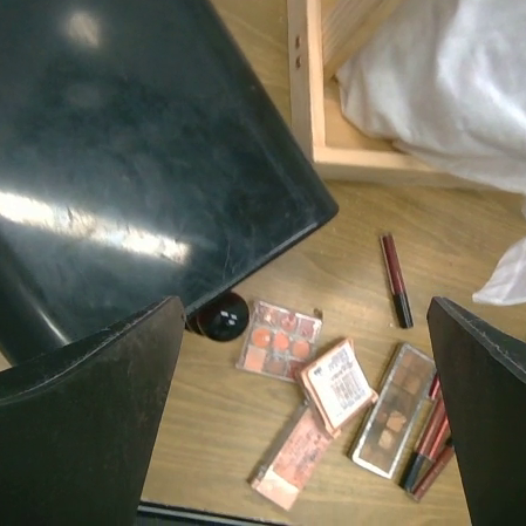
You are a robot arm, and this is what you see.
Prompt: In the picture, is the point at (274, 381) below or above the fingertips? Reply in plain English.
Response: In the picture, the point at (274, 381) is below the fingertips.

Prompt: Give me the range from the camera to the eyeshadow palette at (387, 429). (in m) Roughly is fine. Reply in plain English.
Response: The range from the camera to the eyeshadow palette at (387, 429) is 0.47 m.

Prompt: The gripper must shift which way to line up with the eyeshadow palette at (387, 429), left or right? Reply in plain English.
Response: Relative to the end effector, the eyeshadow palette at (387, 429) falls on the right.

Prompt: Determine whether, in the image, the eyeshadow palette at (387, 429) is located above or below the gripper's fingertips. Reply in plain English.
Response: In the image, the eyeshadow palette at (387, 429) is below the gripper's fingertips.

